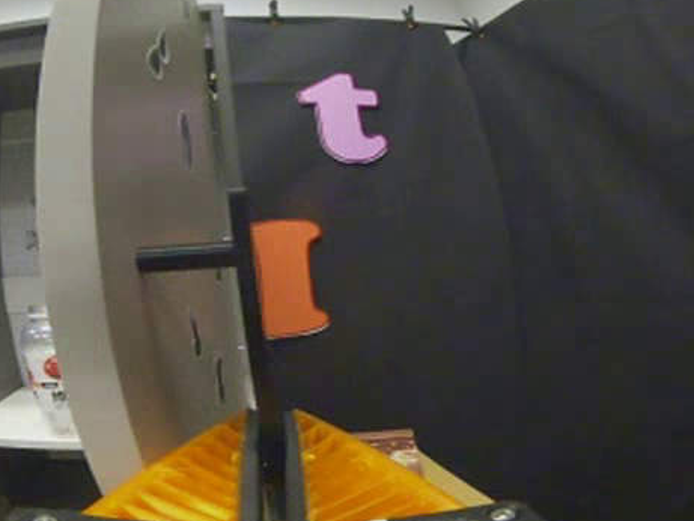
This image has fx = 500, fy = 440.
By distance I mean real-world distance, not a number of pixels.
line length pixel (303, 76) to pixel (426, 321):
74.8 centimetres
pixel (347, 118) distance to camera:
118.1 centimetres
pixel (303, 76) camera depth:
116.6 centimetres
3D dist pixel (330, 115) to pixel (611, 404):
103.7 centimetres
3D distance between pixel (490, 179) and pixel (405, 152):
25.9 centimetres
pixel (330, 115) depth:
116.8 centimetres
camera depth of pixel (490, 179):
129.7 centimetres
